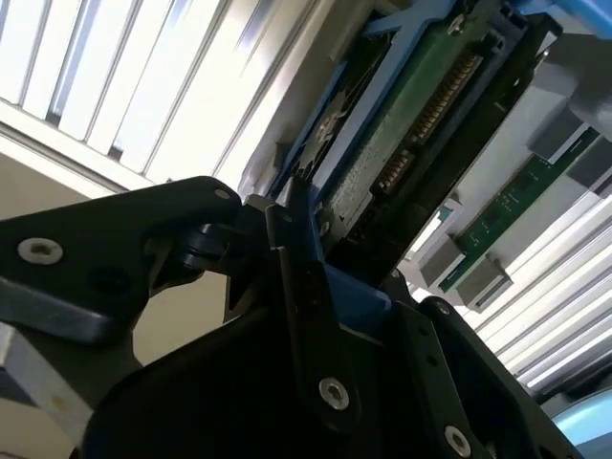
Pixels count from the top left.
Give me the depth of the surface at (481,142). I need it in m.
0.105

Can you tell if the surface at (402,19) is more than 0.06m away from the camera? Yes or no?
yes

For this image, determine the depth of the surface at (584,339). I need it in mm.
329

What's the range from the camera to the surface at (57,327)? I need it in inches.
2.5

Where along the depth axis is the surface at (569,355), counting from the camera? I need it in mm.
340

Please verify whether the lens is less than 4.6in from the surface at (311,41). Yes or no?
no

